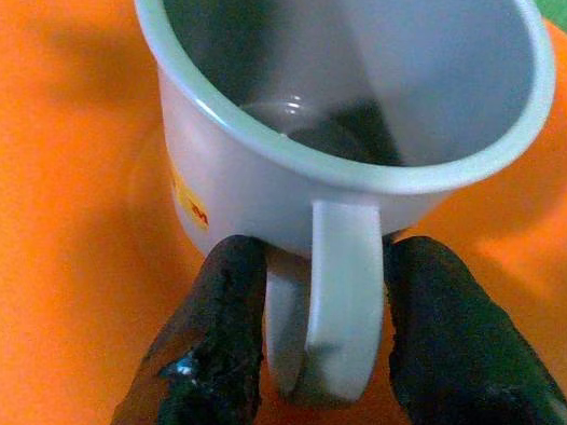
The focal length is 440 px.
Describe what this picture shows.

A pale mug with its handle between two dark gripper fingers sits on an orange surface.

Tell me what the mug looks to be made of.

It looks like glazed ceramic.

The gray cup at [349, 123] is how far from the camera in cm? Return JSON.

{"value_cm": 14.8}

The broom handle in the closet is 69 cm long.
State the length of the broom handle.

69 cm

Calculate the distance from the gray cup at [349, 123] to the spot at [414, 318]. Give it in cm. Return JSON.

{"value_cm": 8.7}

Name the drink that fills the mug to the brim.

The mug isn't filled to the brim; it looks empty.

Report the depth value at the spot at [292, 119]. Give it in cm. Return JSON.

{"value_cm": 15.0}

